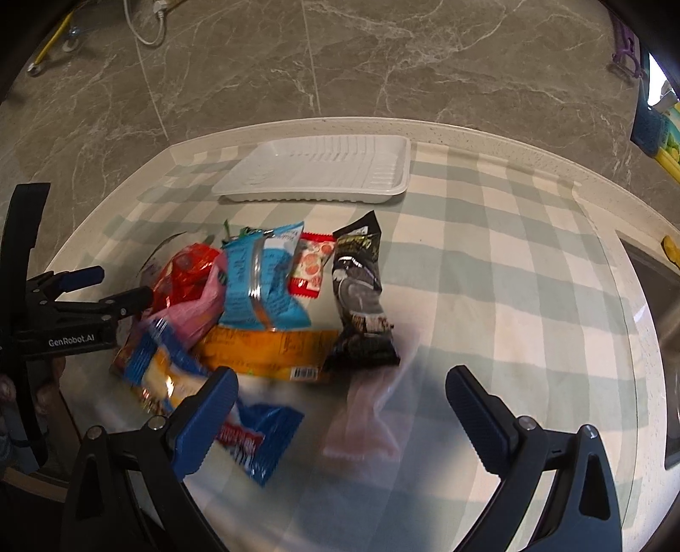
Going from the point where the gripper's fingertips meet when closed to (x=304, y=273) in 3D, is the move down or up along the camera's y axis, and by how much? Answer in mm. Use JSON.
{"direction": "up", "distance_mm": 55}

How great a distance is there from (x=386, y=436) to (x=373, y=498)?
5.1 cm

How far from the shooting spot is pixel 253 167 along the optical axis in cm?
40.4

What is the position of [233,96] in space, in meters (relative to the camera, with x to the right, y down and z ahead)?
(-0.231, -0.421, 0.401)

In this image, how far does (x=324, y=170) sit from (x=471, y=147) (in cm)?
25.8

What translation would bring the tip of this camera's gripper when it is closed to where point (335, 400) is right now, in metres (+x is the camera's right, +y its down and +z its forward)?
(-0.005, 0.039, 0.044)

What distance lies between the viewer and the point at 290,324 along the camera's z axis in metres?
0.203

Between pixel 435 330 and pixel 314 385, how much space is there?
0.104m

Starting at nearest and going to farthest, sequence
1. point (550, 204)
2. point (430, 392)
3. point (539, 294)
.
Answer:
point (430, 392) < point (539, 294) < point (550, 204)

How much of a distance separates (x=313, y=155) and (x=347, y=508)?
19.33 inches

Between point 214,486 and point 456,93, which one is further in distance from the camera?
point 456,93

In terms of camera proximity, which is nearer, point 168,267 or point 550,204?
point 168,267

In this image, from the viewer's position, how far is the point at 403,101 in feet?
1.129

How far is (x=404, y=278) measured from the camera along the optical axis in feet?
0.763

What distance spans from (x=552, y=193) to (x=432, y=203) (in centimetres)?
25.2

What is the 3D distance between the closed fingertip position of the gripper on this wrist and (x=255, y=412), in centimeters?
7.4

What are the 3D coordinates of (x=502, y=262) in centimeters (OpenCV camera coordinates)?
(16.7, -3.2, 23.2)

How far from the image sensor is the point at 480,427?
0.073 metres

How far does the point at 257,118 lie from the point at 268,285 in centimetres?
45.9

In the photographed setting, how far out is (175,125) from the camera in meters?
0.478

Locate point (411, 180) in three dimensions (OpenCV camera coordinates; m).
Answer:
(0.101, -0.163, 0.339)

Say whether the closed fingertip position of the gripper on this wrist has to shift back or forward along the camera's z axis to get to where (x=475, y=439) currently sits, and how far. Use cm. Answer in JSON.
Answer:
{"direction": "back", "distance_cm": 5.4}

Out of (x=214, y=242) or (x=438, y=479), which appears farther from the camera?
(x=214, y=242)

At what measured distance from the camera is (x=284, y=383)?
0.599 feet

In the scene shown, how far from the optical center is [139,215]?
39.4 centimetres

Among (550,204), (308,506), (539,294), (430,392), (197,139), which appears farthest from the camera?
(197,139)

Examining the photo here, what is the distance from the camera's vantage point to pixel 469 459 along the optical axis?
135 millimetres
